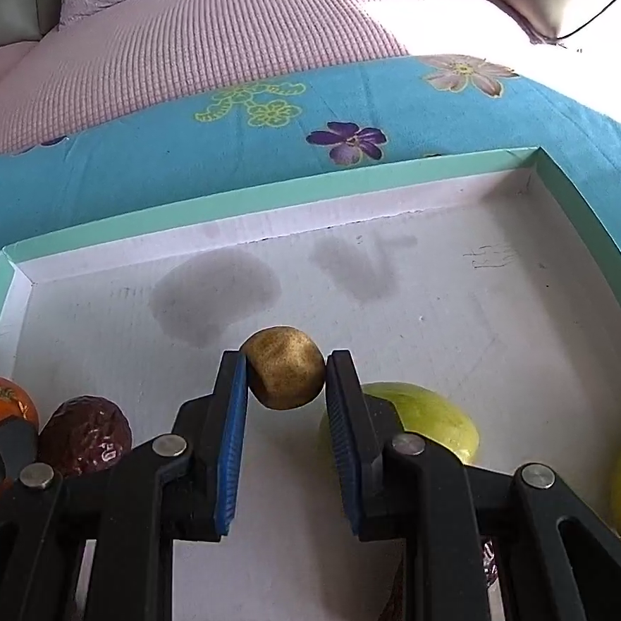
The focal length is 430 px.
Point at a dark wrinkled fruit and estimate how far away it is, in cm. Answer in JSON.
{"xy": [85, 438], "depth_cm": 12.8}
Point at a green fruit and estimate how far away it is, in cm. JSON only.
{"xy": [426, 412], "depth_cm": 11.2}
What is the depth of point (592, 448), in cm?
12.1
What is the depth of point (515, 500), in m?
0.062
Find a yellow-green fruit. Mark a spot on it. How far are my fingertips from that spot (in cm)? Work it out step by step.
Where the fingertips would meet: at (284, 371), depth: about 12.9 cm
Yellow-green fruit: at (289, 367), depth: about 11.5 cm
Forward = object depth - fingertip depth = 11.5 - 12.9 = -1.4 cm
Right of the fingertips: about 0.1 cm
Down from the fingertips: about -0.5 cm
Distance = sqrt(forward^2 + right^2 + down^2) = sqrt((-1.4)^2 + 0.1^2 + (-0.5)^2) = 1.5 cm
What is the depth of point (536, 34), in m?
0.372
